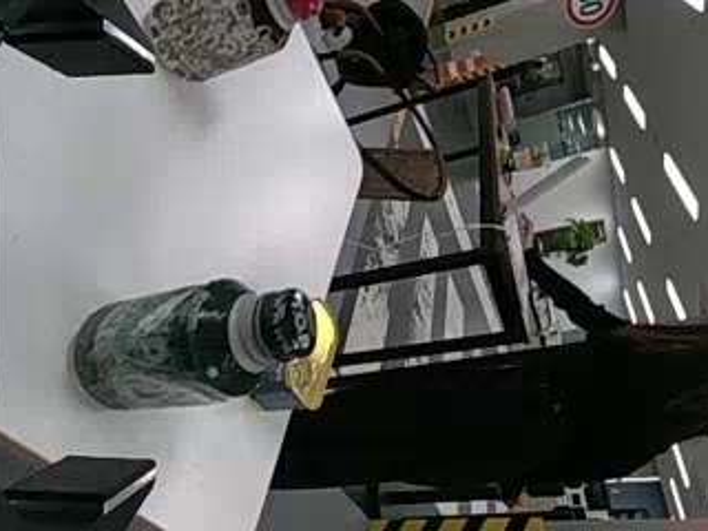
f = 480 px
What's the depth to pixel <206, 213> (m)? A rough figure will do. 0.40 meters from the camera.
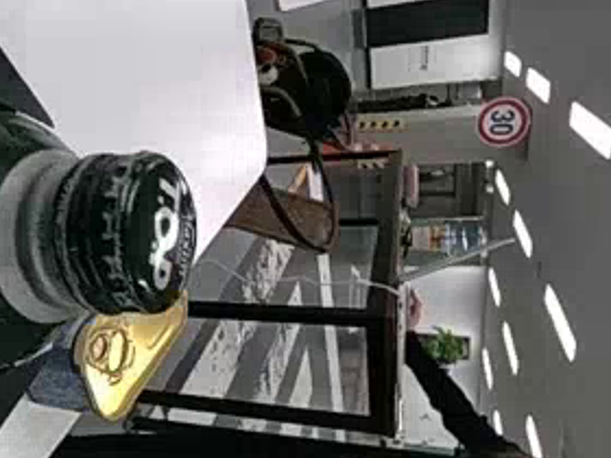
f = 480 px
What's the depth to pixel <149, 356> (m)? A rough figure will do. 0.25 meters from the camera.
